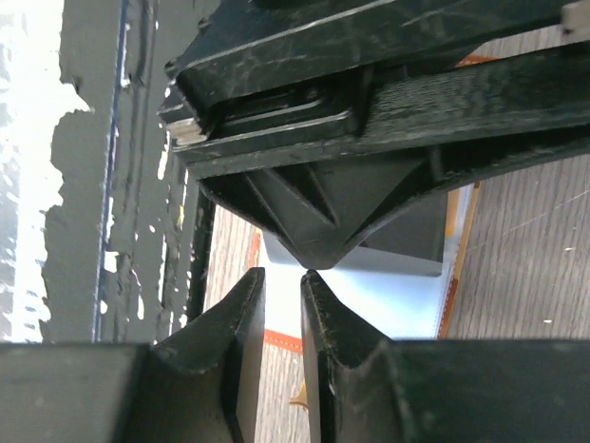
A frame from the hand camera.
**From the camera, how far is the surface at <319, 128> in m? Answer in JSON.**
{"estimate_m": 0.086}

**Depth order question: does the surface at <409, 44> come after the surface at <47, 86> going away from the camera? Answer in JSON.**
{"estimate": false}

**The surface at <271, 109> closer than the surface at <31, 236>? Answer in JSON.**
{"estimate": true}

**From where this photo was taken, how far away is the surface at <464, 30> in m? Answer in JSON.**
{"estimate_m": 0.068}

